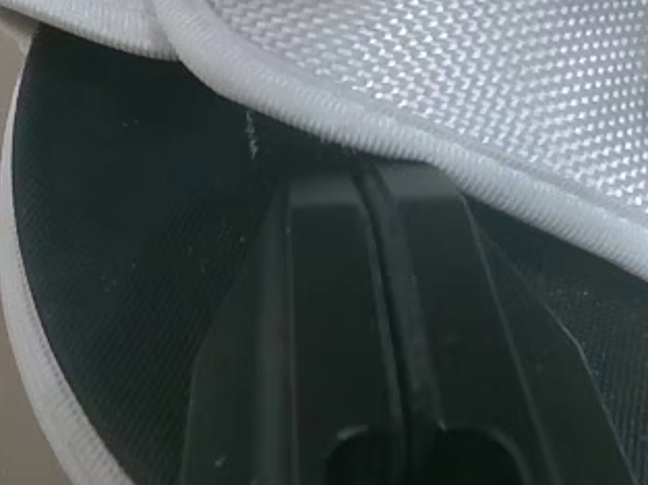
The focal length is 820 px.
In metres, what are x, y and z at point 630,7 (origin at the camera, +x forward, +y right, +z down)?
(0.107, 0.041, -0.031)

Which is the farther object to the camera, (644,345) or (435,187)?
(644,345)

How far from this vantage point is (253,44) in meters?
0.090

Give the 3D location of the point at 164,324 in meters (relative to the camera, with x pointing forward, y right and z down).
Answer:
(0.094, -0.018, 0.009)

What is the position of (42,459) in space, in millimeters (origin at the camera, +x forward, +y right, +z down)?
(94, -32, 24)

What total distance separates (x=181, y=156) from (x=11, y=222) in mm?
24

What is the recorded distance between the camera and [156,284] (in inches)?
3.79

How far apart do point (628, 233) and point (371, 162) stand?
0.036 m

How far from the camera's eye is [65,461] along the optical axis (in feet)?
0.308

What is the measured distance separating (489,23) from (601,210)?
0.026 meters

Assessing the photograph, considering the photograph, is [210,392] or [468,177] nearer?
[210,392]

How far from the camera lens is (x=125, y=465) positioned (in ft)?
0.305

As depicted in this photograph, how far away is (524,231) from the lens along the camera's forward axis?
9.8cm

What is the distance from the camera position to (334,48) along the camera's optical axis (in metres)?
0.090

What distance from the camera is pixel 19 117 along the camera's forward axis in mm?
106

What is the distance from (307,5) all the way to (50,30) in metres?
0.041

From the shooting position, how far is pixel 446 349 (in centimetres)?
6.2

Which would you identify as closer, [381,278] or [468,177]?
[381,278]

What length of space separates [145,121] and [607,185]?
5.7cm

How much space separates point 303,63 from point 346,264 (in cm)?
3.2

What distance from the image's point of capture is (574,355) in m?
0.064
